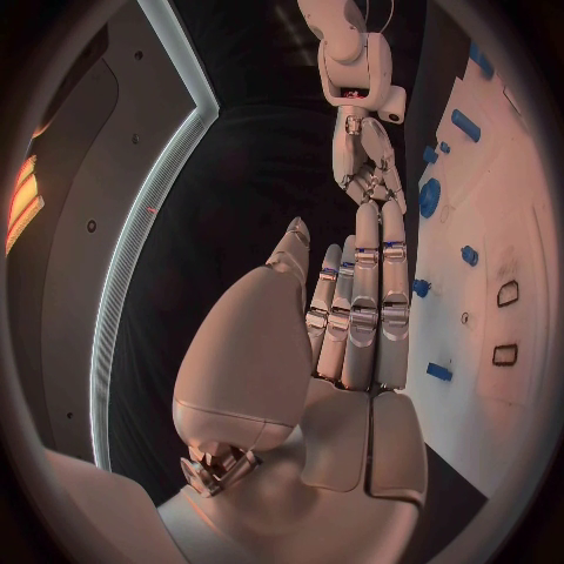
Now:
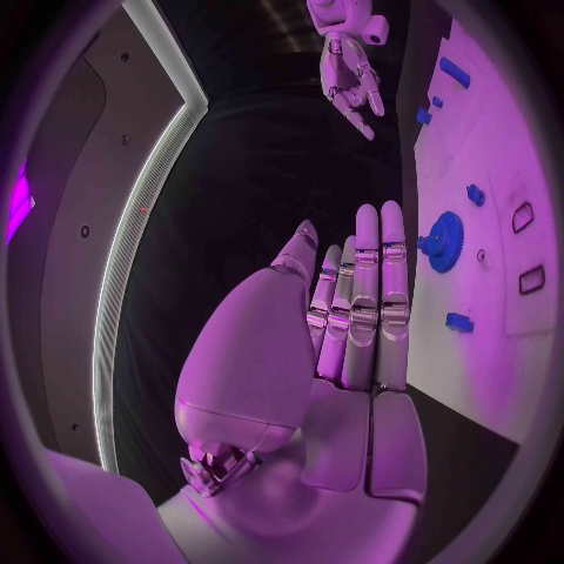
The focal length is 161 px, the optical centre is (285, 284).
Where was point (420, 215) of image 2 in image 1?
[418, 256]
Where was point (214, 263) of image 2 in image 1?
[218, 272]
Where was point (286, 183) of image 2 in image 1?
[292, 200]
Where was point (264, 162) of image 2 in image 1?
[272, 176]
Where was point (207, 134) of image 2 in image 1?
[217, 140]
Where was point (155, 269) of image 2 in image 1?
[159, 270]
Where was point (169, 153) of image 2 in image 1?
[179, 155]
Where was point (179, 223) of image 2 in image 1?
[185, 228]
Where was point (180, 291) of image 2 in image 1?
[183, 296]
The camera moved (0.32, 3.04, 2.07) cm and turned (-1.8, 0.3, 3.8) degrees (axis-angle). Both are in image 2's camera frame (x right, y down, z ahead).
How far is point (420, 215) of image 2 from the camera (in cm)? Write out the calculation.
Same point in image 1: (418, 256)
Lens distortion: too large to triangulate
Depth by eye ≈ 21.3 cm
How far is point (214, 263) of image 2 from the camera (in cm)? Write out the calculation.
Same point in image 1: (218, 272)
Lens distortion: small
Without the rotation = (218, 272) rotated by (1.8, -0.3, -3.8) degrees = (216, 271)
Parallax in y = 271 − 263 = 8 px, too small to triangulate
Depth by eye ≈ 71.6 cm
